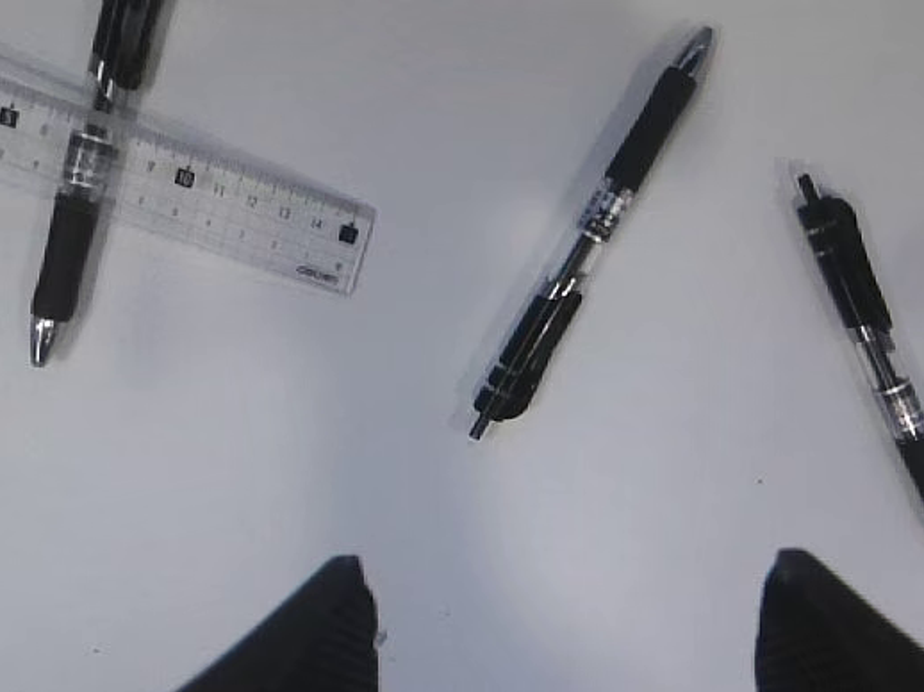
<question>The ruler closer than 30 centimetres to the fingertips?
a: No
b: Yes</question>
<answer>b</answer>
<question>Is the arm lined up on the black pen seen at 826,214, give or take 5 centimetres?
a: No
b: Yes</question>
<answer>a</answer>
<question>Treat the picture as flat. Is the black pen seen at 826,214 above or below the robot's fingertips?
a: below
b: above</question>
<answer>b</answer>
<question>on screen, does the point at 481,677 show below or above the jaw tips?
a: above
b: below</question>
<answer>b</answer>
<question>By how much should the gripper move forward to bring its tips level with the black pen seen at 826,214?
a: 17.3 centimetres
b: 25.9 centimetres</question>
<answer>a</answer>
